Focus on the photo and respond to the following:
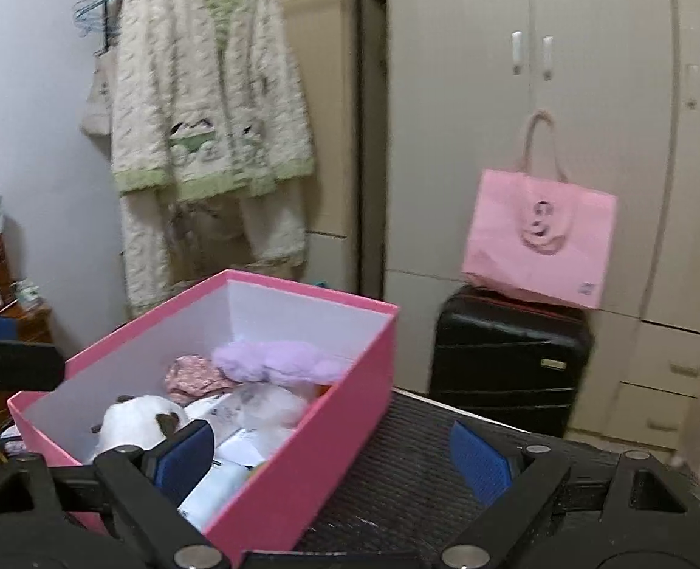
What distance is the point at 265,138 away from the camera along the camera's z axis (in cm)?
119.0

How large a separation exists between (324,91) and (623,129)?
2.651 ft

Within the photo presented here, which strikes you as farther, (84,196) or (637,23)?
(84,196)

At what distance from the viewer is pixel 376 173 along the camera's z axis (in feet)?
4.114

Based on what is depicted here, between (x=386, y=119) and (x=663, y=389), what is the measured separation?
1.058 meters

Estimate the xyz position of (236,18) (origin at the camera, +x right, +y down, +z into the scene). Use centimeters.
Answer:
(-28.0, -69.0, 99.7)

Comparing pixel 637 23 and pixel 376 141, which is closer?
pixel 637 23

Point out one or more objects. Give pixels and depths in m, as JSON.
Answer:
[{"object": "black suitcase", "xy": [508, 360], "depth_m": 0.921}, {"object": "pink box", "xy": [338, 390], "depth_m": 0.308}, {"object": "purple plush", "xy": [277, 360], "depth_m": 0.375}]

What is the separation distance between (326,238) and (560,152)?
2.465ft

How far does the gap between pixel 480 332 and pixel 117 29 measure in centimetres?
145.0

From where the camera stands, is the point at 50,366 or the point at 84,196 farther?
the point at 84,196

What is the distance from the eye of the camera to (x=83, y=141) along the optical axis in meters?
1.327

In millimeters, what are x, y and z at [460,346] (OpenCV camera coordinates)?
(243, 132, 968)

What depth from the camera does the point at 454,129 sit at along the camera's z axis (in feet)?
3.365

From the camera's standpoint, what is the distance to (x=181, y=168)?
98.5cm

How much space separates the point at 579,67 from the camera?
0.847 metres

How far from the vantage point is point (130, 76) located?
0.848 meters

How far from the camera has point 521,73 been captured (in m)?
0.911
